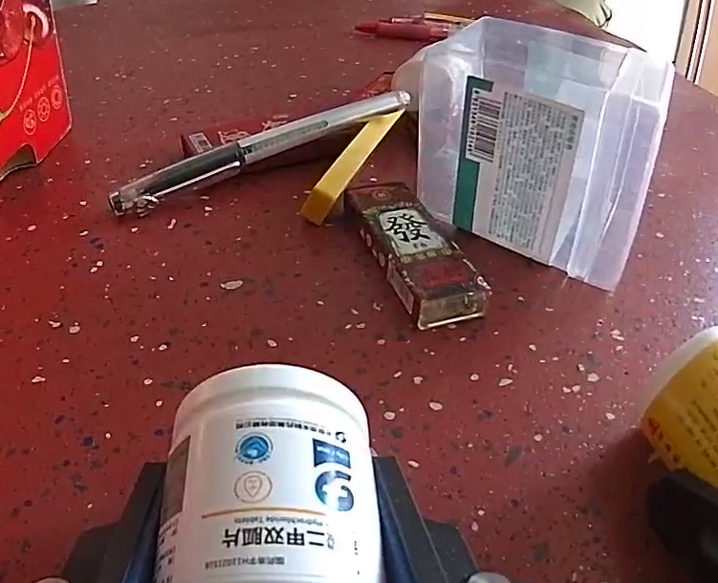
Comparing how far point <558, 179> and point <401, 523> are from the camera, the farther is point <558, 179>.
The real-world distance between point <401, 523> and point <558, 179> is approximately 12.2cm.
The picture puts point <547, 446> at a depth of 14.2cm.
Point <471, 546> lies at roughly 11.9cm from the camera.
